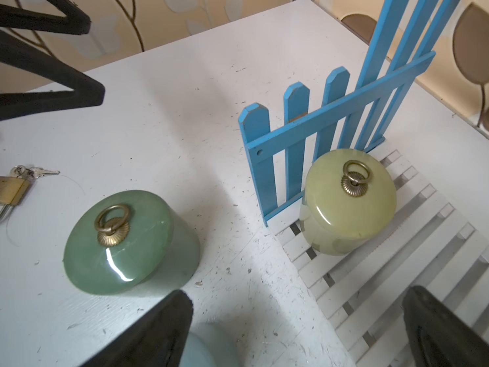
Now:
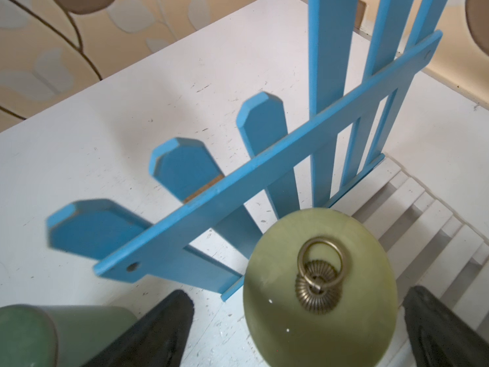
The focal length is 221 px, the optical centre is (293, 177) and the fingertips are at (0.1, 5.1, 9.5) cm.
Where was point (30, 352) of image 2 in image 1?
[160, 214]
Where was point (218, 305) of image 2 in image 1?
[256, 229]
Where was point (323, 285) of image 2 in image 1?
[358, 181]
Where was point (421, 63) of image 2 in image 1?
[420, 70]
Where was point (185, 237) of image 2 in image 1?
[280, 144]
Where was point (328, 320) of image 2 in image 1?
[359, 201]
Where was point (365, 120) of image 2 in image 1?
[381, 102]
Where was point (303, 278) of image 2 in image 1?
[347, 177]
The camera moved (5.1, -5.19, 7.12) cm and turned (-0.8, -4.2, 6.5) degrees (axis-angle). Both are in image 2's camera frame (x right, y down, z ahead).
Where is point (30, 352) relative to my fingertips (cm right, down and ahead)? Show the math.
Match in image 1: (160, 214)
Lens distortion: small
Corrected for the turn = (160, 214) rotated by (0.8, 4.2, -6.5) degrees = (186, 223)
Disparity in x = 186 - 30 = 156 px
Pixels from centre = 186 - 293 = -107 px
Depth = (focal length * move right - pixels from centre * move ahead) / disparity = (221 * 5.1 - (-107) * 7.12) / 156 = (1127.1 - (-761.84)) / 156 = 1888.94 / 156 = 12.1 cm
Right of the camera: about -14.4 cm
Down from the camera: about 8.9 cm
From the fingertips = (right, down, depth) - fingertips = (-14.4, 8.9, 12.1) - (0.1, 5.1, 9.5) = (-14.5, 3.8, 2.6) cm
Between the fingers? no
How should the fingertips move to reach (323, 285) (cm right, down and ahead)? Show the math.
Match in image 1: (358, 181)
Lens distortion: small
Corrected for the turn = (358, 181) rotated by (0.8, 4.2, -6.5) degrees = (376, 169)
Disparity in y = 169 - 285 = -116 px
Pixels from centre = 169 - 177 = -8 px
Depth = (focal length * move down - pixels from centre * move ahead) / disparity = (221 * (-5.19) - (-8) * 7.12) / (-116) = (-1146.99 - (-56.96)) / (-116) = -1090.03 / (-116) = 9.4 cm
Right of the camera: about 1.3 cm
Down from the camera: about 4.3 cm
From the fingertips = (right, down, depth) - fingertips = (1.3, 4.3, 9.4) - (0.1, 5.1, 9.5) = (1.2, -0.8, -0.1) cm
Between the fingers? yes
